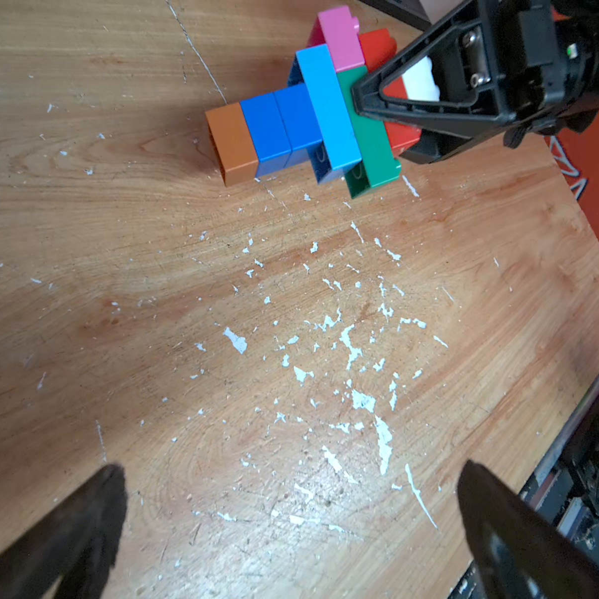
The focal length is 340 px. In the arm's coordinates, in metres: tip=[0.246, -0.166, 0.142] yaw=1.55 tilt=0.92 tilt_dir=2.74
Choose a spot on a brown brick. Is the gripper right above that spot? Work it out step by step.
Brown brick: at (230, 142)
Where the gripper would land: (195, 450)
Gap right in the picture ≈ -0.010 m, ignoring height (the point only appears right of the landing spot because of the viewpoint)
Gap up in the picture ≈ 0.156 m
Picture right, in the arm's axes = (cos(yaw), sin(yaw)) = (cos(1.55), sin(1.55)) = (0.021, 1.000)
Picture up, in the arm's axes = (-sin(yaw), cos(yaw)) = (-1.000, 0.021)
Move = gap right * picture right + gap up * picture up = -0.010 * (0.021, 1.000) + 0.156 * (-1.000, 0.021) = (-0.156, -0.007) m
Goal = tip + move = (0.246, -0.166) + (-0.156, -0.007) = (0.090, -0.173) m
Distance to move = sqrt((-0.156)^2 + (-0.007)^2) = 0.156 m
Lined up (within 0.02 m)? 0.156 >= 0.02, so no
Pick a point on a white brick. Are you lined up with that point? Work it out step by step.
White brick: at (421, 83)
Where the gripper would land: (195, 450)
Gap right in the picture ≈ 0.098 m
Gap up in the picture ≈ 0.204 m
Picture right, in the arm's axes = (cos(yaw), sin(yaw)) = (cos(1.55), sin(1.55)) = (0.021, 1.000)
Picture up, in the arm's axes = (-sin(yaw), cos(yaw)) = (-1.000, 0.021)
Move = gap right * picture right + gap up * picture up = 0.098 * (0.021, 1.000) + 0.204 * (-1.000, 0.021) = (-0.202, 0.102) m
Goal = tip + move = (0.246, -0.166) + (-0.202, 0.102) = (0.044, -0.064) m
Distance to move = sqrt((-0.202)^2 + 0.102^2) = 0.226 m
Lined up (within 0.02 m)? 0.226 >= 0.02, so no
